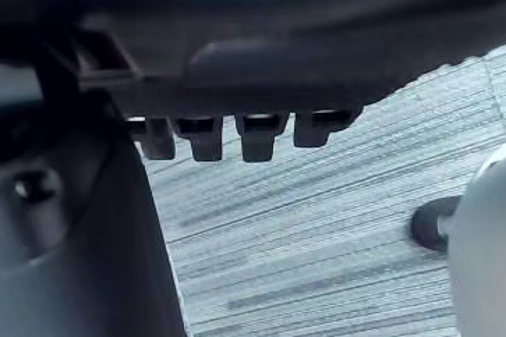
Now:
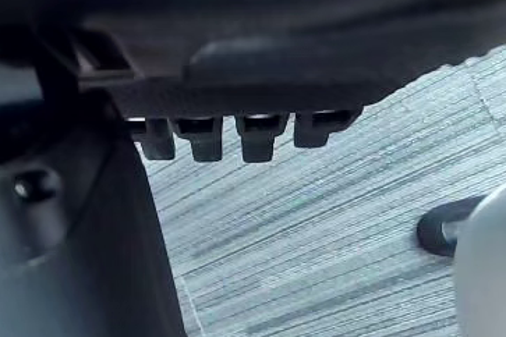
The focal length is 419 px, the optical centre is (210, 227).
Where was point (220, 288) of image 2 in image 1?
[206, 260]
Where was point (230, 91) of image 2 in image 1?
on the gripper
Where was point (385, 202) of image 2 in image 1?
[383, 190]
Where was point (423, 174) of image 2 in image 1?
[424, 166]
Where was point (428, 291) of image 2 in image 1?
[414, 283]
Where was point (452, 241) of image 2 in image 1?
[445, 236]
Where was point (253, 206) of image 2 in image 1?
[248, 180]
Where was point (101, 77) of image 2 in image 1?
on the gripper
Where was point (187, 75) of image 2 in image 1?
on the gripper
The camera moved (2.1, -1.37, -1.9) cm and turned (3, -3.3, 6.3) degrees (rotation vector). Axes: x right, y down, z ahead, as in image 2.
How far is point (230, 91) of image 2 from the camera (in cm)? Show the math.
Same point in image 1: it moves with the camera, so can't triangulate
Estimated depth ≈ 7.5 cm
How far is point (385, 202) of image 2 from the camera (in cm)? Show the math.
Same point in image 1: (383, 190)
Lens distortion: small
Without the rotation = (383, 190) rotated by (-3, 3.3, -6.3) degrees = (407, 191)
Parallax in x = 407 − 385 = 22 px
Pixels from centre = 407 − 210 = 197 px
Depth = (focal length × move right − pixels from centre × move ahead) / parallax = (419 × 2.1 − 197 × (-1.9)) / 22 = (879.9 − (-374.3)) / 22 = 1254.2 / 22 = 57.0 cm
